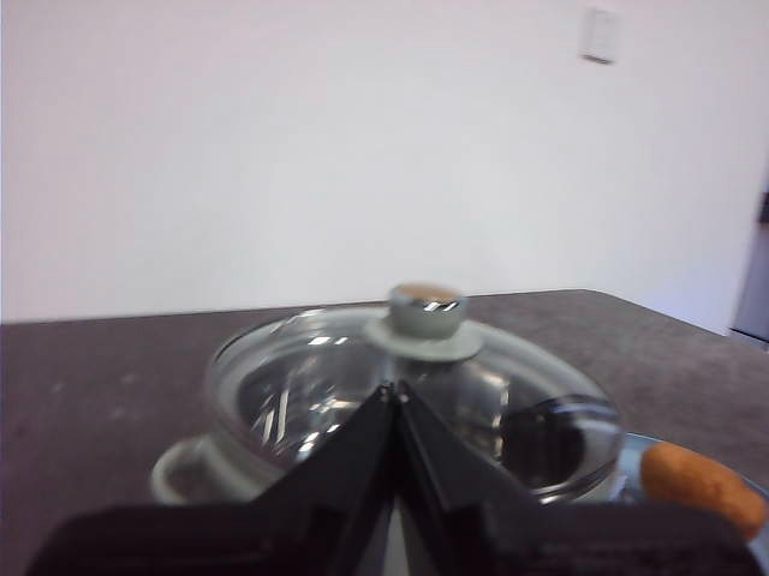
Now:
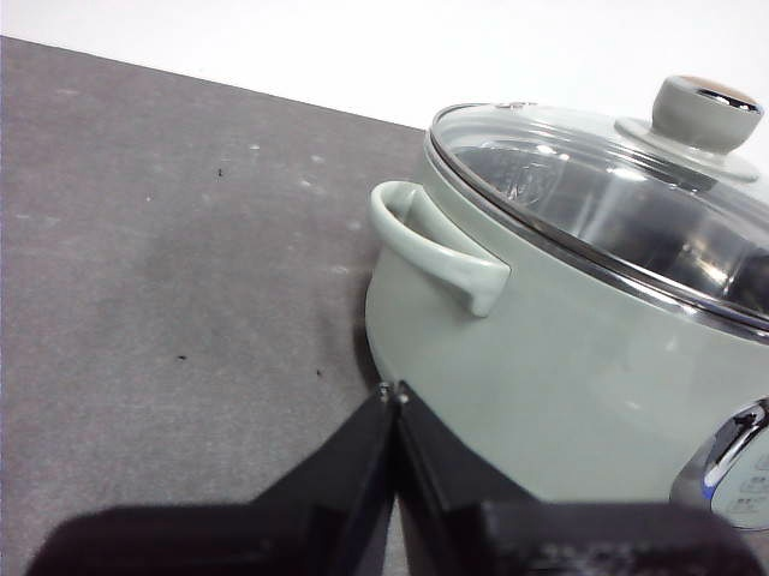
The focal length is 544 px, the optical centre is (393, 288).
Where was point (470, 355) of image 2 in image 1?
out of view
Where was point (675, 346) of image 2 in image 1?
hidden
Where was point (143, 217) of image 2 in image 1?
out of view
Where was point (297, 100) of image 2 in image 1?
[101, 317]
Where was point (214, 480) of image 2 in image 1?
out of view
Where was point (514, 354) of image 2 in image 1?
out of view
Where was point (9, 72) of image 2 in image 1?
out of view
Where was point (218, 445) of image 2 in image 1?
out of view
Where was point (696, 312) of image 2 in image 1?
hidden
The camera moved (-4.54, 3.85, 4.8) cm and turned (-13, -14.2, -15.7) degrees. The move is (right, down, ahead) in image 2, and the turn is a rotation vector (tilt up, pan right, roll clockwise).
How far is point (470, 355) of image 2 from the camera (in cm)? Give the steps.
In image 1: out of view, so can't triangulate
Estimated depth ≈ 24.0 cm
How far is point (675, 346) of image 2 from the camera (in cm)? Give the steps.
In image 1: hidden, so can't triangulate
Estimated depth ≈ 19.8 cm
